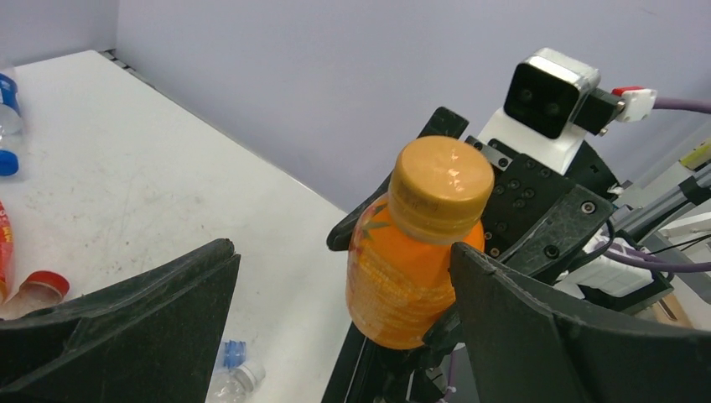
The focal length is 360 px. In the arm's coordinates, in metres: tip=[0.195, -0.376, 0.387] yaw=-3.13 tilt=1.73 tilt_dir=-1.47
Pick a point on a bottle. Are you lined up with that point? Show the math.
Bottle: at (422, 217)
Spot straight below the gripper: below the image
Gap right in the image ≈ 0.021 m
Gap up in the image ≈ 0.001 m
Image right, in the arm's axes = (cos(yaw), sin(yaw)) = (cos(-3.13), sin(-3.13)) = (-1.000, -0.012)
Image up, in the arm's axes = (-sin(yaw), cos(yaw)) = (0.012, -1.000)
Move = gap right × image right + gap up × image up = 0.021 × (-1.000, -0.012) + 0.001 × (0.012, -1.000) = (-0.021, -0.001) m
Target = tip + move = (0.195, -0.376) + (-0.021, -0.001) = (0.174, -0.377) m
Length of the move = √((-0.021)² + (-0.001)²) = 0.021 m
Lined up (within 0.02 m)? 0.021 ≥ 0.02, so no
